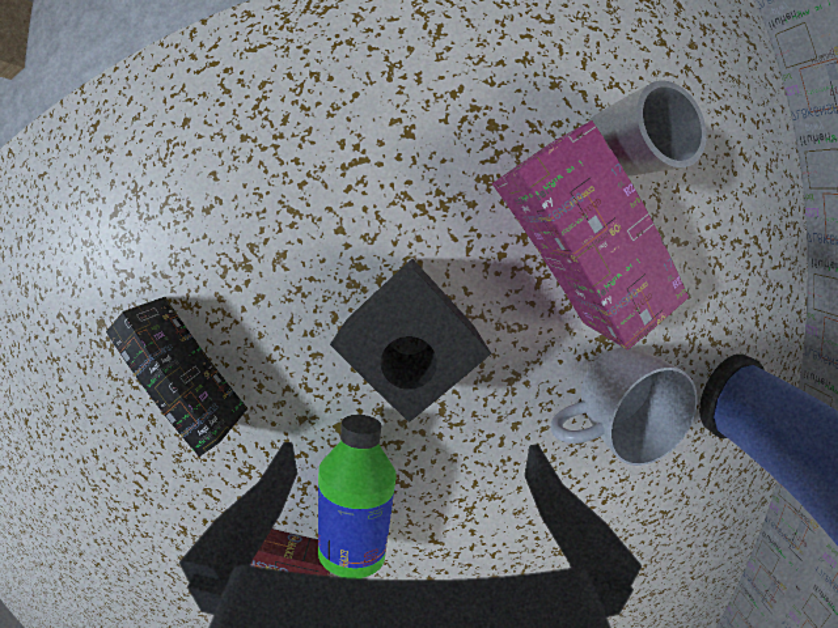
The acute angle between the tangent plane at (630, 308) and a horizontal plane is 0°.
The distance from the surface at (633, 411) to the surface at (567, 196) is 22 centimetres.
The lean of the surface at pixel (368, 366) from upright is 90°.
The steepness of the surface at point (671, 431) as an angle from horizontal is 89°.
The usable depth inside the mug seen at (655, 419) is 6 centimetres.
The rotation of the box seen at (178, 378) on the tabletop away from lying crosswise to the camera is 55°.
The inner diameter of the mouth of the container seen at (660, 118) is 5 centimetres.
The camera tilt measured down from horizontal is 77°.
